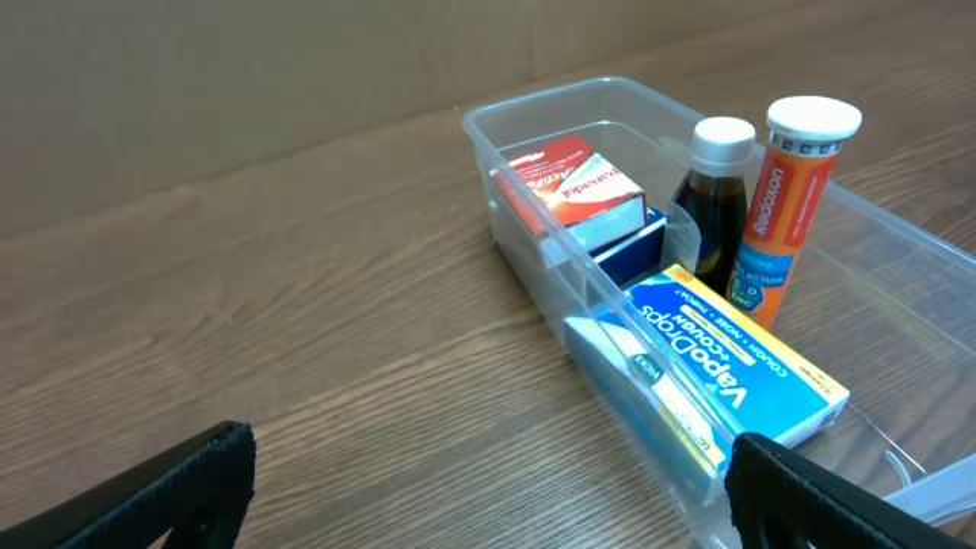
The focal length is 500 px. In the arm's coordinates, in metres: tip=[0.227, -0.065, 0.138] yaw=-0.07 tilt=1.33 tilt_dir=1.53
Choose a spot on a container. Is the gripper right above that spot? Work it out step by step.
Container: at (876, 319)
Where the gripper would land: below the picture
Gap right in the picture ≈ 0.180 m
Gap up in the picture ≈ 0.122 m
Picture right, in the arm's axes = (cos(yaw), sin(yaw)) = (cos(-0.07), sin(-0.07)) = (0.998, -0.070)
Picture up, in the arm's axes = (-sin(yaw), cos(yaw)) = (0.070, 0.998)
Move = gap right × picture right + gap up × picture up = 0.180 × (0.998, -0.070) + 0.122 × (0.070, 0.998) = (0.188, 0.109) m
Target = tip + move = (0.227, -0.065) + (0.188, 0.109) = (0.415, 0.044) m
Distance to move = √(0.188² + 0.109²) = 0.217 m
Lined up (within 0.02 m)? 0.217 ≥ 0.02, so no
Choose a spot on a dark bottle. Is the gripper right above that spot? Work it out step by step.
Dark bottle: at (706, 214)
Where the gripper would land: below the picture
Gap right in the picture ≈ 0.110 m
Gap up in the picture ≈ 0.178 m
Picture right, in the arm's axes = (cos(yaw), sin(yaw)) = (cos(-0.07), sin(-0.07)) = (0.998, -0.070)
Picture up, in the arm's axes = (-sin(yaw), cos(yaw)) = (0.070, 0.998)
Move = gap right × picture right + gap up × picture up = 0.110 × (0.998, -0.070) + 0.178 × (0.070, 0.998) = (0.122, 0.170) m
Target = tip + move = (0.227, -0.065) + (0.122, 0.170) = (0.349, 0.105) m
Distance to move = √(0.122² + 0.170²) = 0.209 m
Lined up (within 0.02 m)? 0.209 ≥ 0.02, so no
